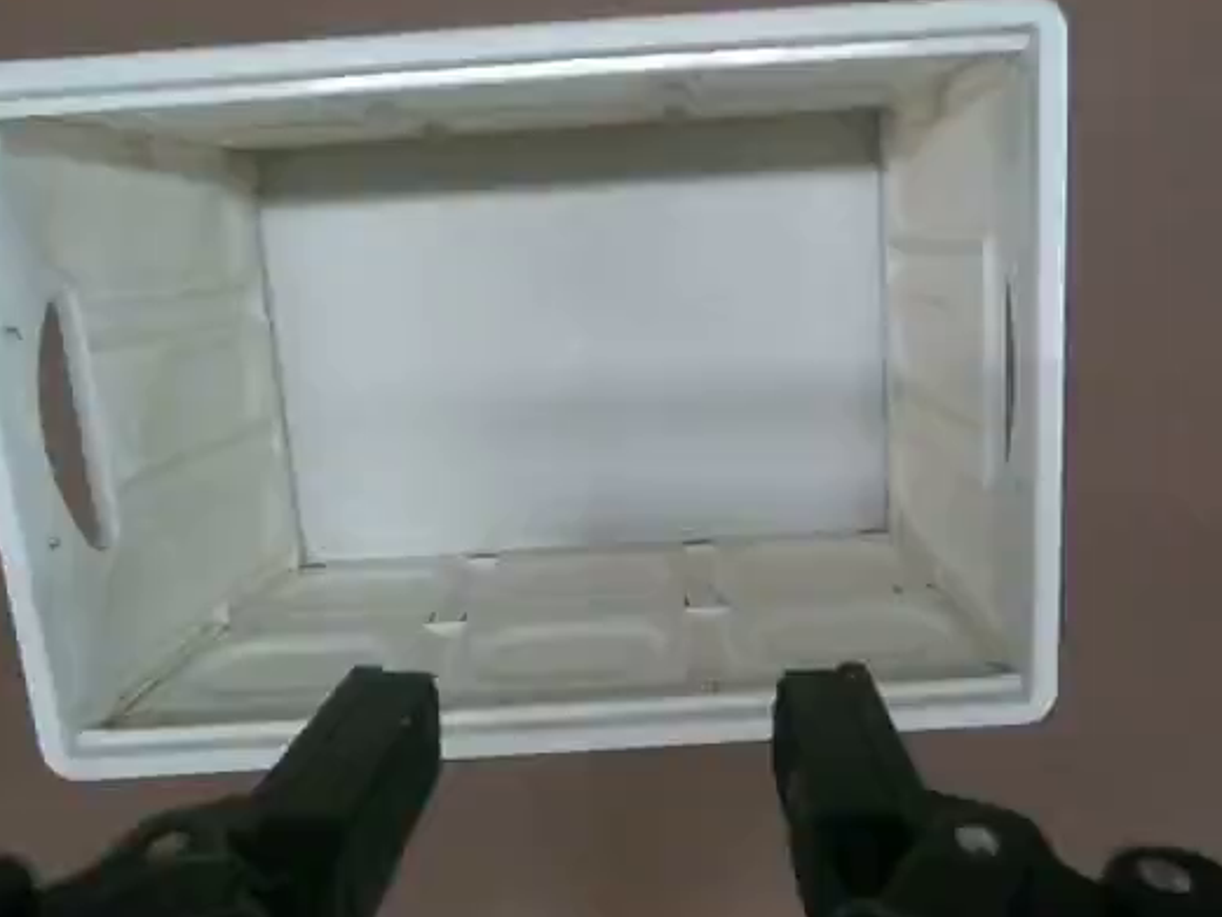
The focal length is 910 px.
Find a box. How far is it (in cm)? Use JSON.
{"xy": [594, 371], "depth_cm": 53.7}
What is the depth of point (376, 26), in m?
0.533
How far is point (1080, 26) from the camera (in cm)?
53.1
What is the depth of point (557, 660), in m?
0.406
